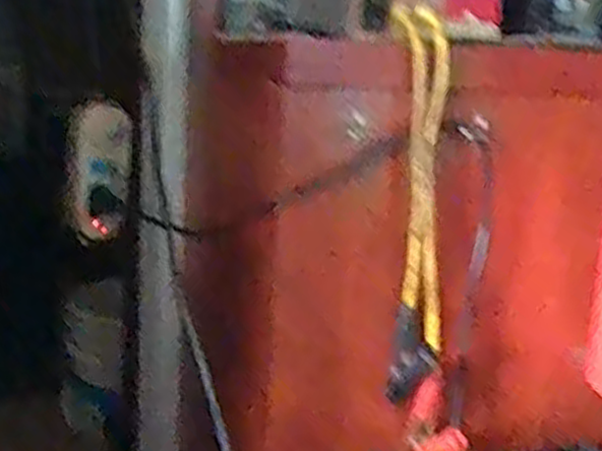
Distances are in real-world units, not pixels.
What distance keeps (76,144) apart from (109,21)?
0.593 ft

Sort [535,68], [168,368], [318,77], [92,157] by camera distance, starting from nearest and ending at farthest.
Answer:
[318,77], [535,68], [92,157], [168,368]

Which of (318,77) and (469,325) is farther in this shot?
(469,325)

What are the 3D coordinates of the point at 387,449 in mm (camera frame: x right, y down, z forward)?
(73, 190, 690)

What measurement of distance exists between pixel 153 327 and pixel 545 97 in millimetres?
451

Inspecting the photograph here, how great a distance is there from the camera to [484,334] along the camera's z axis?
737mm

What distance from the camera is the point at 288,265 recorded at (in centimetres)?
64.0

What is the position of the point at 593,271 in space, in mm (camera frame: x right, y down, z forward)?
(267, 42, 763)

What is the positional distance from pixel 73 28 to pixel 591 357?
0.616 meters

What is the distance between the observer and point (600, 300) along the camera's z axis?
0.758 meters

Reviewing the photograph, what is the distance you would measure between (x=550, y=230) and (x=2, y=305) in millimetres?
628

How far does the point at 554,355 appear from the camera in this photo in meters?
0.761

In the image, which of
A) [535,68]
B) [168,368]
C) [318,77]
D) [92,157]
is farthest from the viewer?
[168,368]

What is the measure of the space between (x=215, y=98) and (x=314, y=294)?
0.739ft

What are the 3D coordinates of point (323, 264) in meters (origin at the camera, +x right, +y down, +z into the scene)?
(0.018, 0.032, 0.653)

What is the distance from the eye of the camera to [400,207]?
662 millimetres

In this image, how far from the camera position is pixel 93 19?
862mm

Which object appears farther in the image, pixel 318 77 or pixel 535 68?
pixel 535 68

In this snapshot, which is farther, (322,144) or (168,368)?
(168,368)

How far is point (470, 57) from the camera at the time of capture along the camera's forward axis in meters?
0.658

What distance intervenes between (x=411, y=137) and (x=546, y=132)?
0.142 metres

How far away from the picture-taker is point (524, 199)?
2.376 feet

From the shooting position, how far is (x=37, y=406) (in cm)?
105.4
